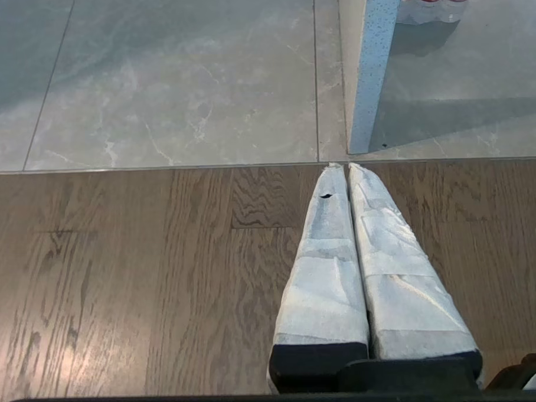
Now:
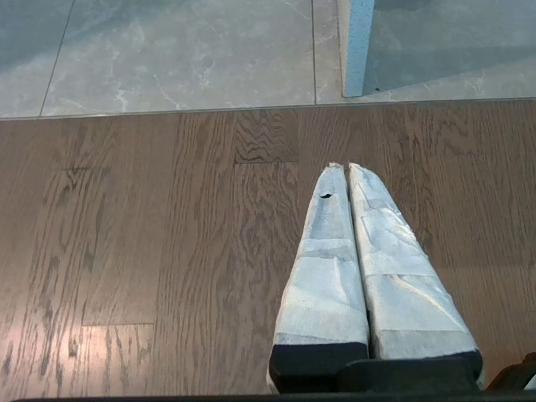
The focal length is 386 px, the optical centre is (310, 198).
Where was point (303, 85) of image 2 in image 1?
[305, 140]
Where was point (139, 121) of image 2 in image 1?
[129, 178]
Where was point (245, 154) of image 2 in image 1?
[243, 218]
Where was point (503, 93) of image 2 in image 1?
[518, 151]
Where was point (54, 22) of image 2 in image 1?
[41, 63]
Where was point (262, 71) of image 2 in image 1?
[261, 122]
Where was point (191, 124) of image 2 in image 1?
[185, 183]
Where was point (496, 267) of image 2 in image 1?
[511, 351]
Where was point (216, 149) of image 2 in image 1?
[212, 211]
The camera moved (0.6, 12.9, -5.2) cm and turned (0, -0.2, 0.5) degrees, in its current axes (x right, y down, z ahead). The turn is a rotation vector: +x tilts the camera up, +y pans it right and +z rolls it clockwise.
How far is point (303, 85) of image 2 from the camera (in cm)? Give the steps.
In image 1: (305, 140)
Lens distortion: small
With the camera's turn undone = (305, 140) rotated by (0, 0.2, -0.5) degrees = (306, 140)
Disparity in y = 140 − 85 = 55 px
Pixels from centre = 140 − 198 = -58 px
Depth = (focal length × move down − pixels from centre × move ahead) ÷ disparity = (386 × 12.9 − (-58) × (-5.2)) ÷ 55 = (4979.4 − 301.6) ÷ 55 = 4677.8 ÷ 55 = 85.1 cm
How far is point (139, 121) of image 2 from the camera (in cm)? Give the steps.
In image 1: (129, 178)
Lens distortion: small
With the camera's turn undone = (129, 178) rotated by (0, 0.2, -0.5) degrees = (130, 180)
Disparity in y = 180 − 121 = 59 px
Pixels from centre = 180 − 198 = -18 px
Depth = (focal length × move down − pixels from centre × move ahead) ÷ disparity = (386 × 12.9 − (-18) × (-5.2)) ÷ 59 = (4979.4 − 93.6) ÷ 59 = 4885.8 ÷ 59 = 82.8 cm
